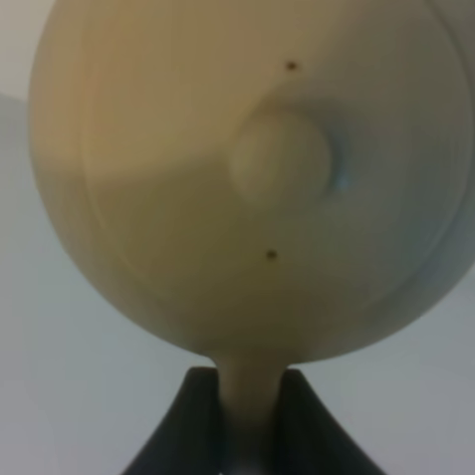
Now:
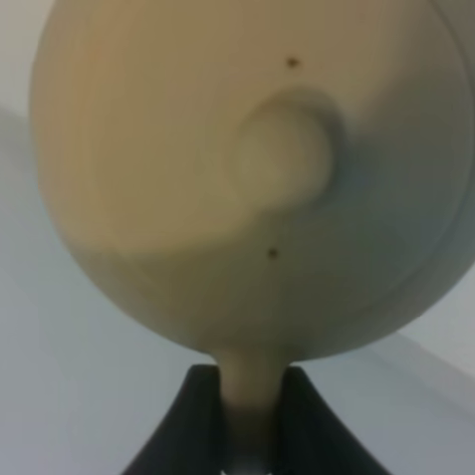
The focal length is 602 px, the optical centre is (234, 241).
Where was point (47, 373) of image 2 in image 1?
[176, 369]
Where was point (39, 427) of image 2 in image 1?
hidden
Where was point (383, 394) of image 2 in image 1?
out of view
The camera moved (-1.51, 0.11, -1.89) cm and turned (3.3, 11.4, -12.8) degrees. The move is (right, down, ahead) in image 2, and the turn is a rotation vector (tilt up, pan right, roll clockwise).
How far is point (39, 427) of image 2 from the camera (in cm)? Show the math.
Match in image 1: hidden, so can't triangulate
Depth by eye ≈ 41.0 cm
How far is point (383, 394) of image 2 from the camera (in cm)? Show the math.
Match in image 1: out of view, so can't triangulate
Depth by eye ≈ 42.2 cm
